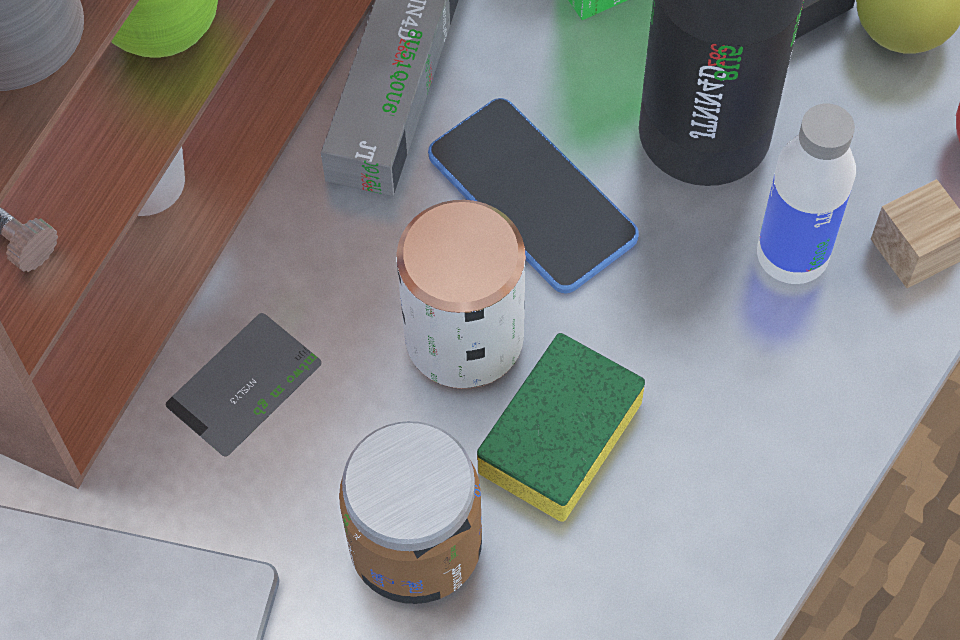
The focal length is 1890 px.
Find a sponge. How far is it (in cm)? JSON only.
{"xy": [560, 426], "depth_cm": 111.4}
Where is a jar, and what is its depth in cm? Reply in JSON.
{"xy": [411, 512], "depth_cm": 102.0}
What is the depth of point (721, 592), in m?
1.100
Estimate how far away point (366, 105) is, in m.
1.214
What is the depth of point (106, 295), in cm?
118.7
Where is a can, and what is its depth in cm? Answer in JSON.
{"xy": [462, 292], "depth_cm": 106.8}
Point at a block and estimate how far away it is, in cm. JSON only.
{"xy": [919, 233], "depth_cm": 116.1}
